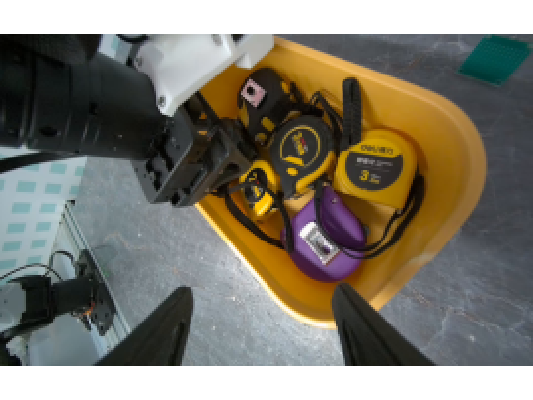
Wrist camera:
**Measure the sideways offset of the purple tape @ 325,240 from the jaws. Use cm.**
Right 5.3 centimeters.

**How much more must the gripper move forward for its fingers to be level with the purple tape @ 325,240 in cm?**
About 6.4 centimeters.

